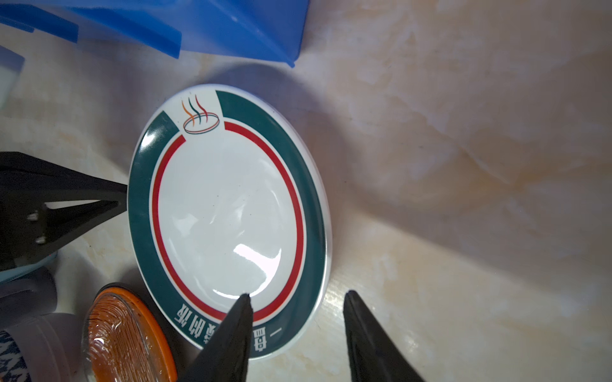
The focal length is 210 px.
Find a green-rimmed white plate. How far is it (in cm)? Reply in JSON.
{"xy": [228, 211], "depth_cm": 15.9}
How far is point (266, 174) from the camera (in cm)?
14.1
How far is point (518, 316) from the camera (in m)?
0.106
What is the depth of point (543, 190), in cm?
9.8
